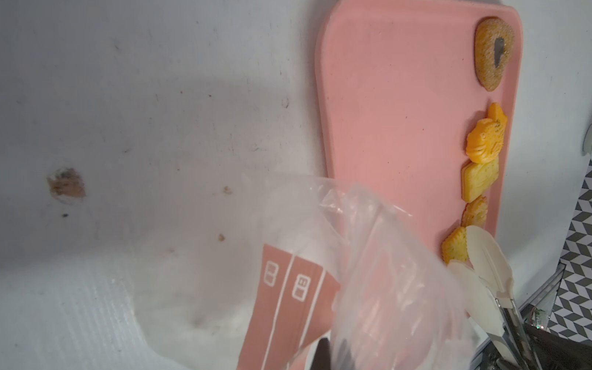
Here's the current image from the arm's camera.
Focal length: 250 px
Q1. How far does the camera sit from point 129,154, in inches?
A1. 4.4 in

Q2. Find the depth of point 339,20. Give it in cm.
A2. 14.0 cm

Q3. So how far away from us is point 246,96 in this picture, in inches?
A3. 5.0 in

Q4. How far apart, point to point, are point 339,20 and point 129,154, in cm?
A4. 12.2 cm

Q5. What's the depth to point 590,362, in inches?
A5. 7.9 in

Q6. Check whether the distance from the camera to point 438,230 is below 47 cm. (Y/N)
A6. Y

